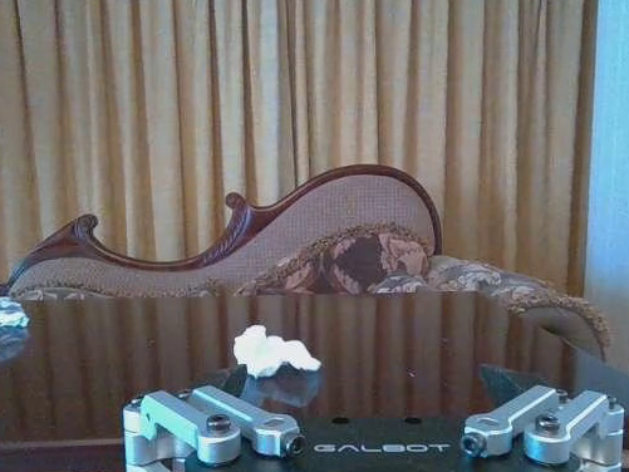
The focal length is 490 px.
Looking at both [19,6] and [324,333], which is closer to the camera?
[324,333]

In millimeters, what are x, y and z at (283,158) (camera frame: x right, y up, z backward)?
(-148, 370, -2402)

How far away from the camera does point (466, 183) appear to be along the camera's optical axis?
98.34 inches

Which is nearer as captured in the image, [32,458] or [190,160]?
[32,458]

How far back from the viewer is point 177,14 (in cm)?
237.7

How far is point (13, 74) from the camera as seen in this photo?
2360mm

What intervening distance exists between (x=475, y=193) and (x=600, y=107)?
2.277 ft

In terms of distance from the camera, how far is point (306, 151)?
2446 mm

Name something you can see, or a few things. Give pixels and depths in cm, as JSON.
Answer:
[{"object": "wad", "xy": [274, 350], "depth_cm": 42.1}]

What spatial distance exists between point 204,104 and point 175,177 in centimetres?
37.3

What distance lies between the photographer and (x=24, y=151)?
2399 mm

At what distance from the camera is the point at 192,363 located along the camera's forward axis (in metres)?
0.46

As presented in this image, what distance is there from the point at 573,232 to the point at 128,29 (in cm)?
241.3

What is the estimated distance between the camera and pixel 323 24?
95.13 inches

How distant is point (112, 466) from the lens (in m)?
0.33

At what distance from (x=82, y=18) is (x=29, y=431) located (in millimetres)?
2470

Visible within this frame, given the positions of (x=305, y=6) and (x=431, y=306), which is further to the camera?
(x=305, y=6)

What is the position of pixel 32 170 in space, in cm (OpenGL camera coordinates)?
(-134.3, 31.2, -241.6)
